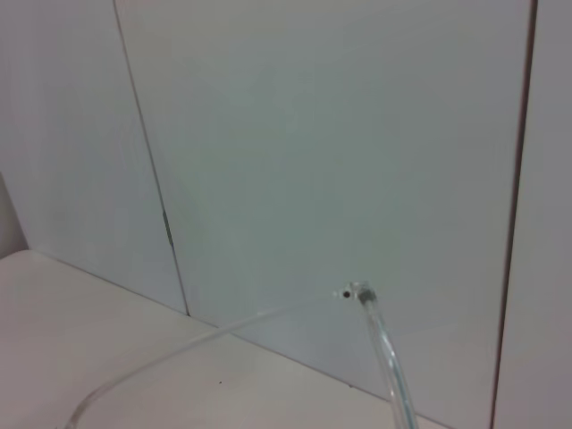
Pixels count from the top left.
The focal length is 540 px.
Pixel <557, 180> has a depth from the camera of 0.360 m.
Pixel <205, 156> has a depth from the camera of 0.558 m.
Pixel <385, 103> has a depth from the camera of 0.409 m.
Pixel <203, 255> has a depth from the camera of 0.639 m.
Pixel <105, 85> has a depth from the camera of 0.606 m.
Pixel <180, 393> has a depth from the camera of 0.599 m.
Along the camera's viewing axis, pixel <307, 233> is 0.517 m out.
